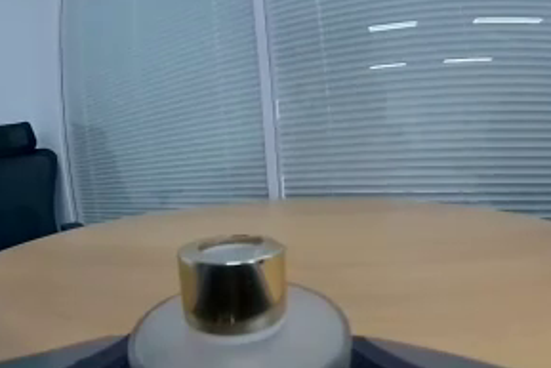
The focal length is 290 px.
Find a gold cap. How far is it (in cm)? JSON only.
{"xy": [233, 283], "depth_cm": 6.8}
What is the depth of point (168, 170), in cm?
103.4
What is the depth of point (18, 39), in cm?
121.5
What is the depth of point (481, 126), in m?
0.58
